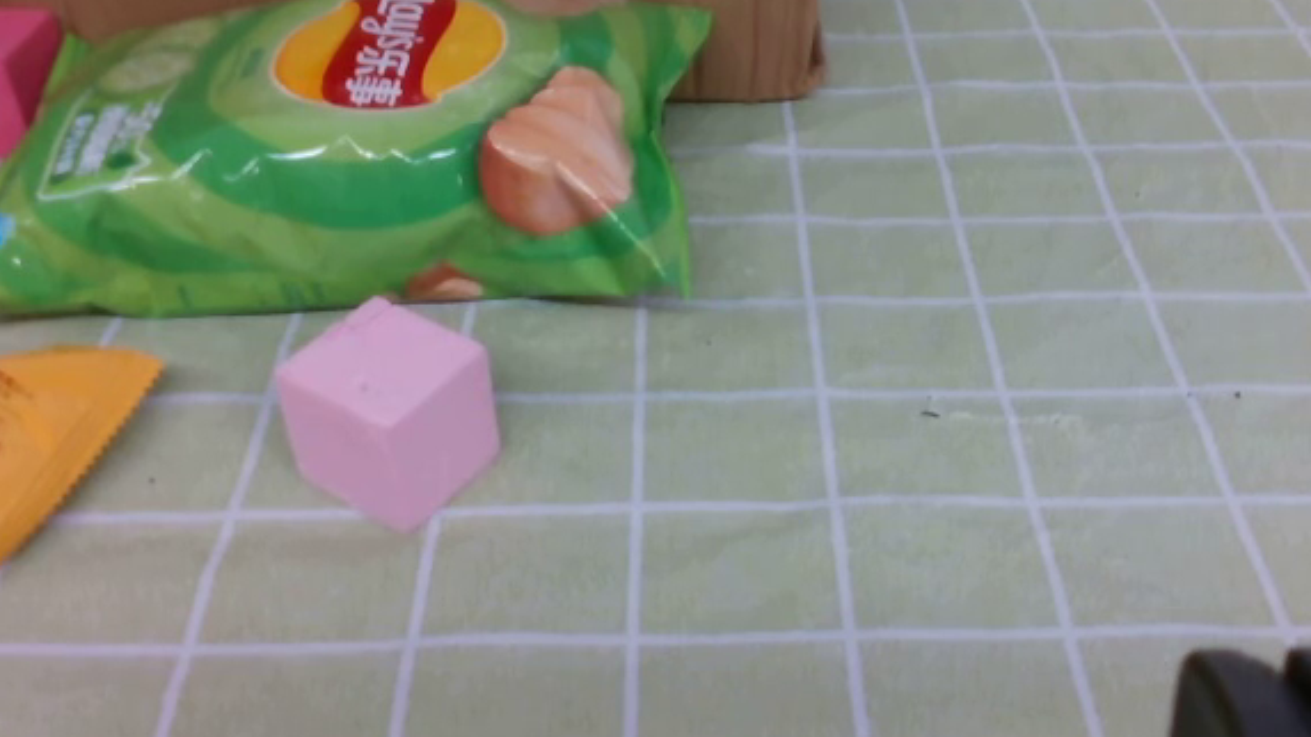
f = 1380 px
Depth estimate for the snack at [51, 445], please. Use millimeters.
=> approx. 333 mm
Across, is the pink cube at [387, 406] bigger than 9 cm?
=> no
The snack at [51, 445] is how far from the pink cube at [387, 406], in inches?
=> approx. 3 in
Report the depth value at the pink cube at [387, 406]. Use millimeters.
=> approx. 317 mm
